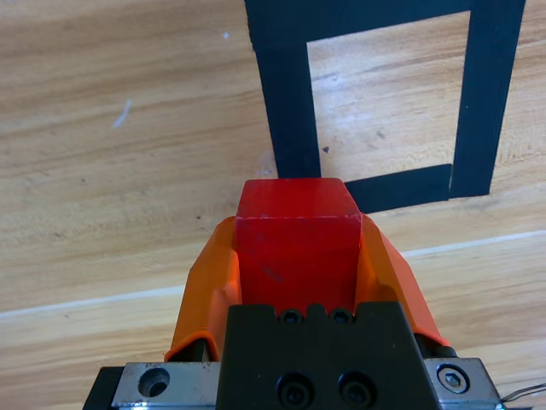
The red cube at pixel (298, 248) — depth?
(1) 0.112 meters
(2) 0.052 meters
1
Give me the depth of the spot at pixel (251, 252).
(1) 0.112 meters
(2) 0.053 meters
1
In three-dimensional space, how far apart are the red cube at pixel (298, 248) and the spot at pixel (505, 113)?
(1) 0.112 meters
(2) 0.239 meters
1
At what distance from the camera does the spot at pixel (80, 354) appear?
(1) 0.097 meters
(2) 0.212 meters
2
